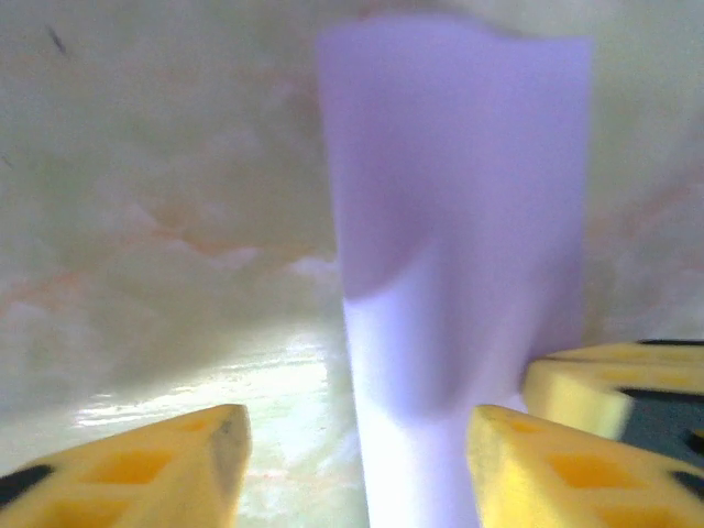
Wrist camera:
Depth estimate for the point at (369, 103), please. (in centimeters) Approximately 10.7 cm.
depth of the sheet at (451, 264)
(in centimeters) Approximately 12.6 cm.
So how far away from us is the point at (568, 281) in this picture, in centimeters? Approximately 14.2 cm.
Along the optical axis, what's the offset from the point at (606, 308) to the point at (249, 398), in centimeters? Approximately -3.5 cm.
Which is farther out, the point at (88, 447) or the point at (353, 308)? The point at (353, 308).
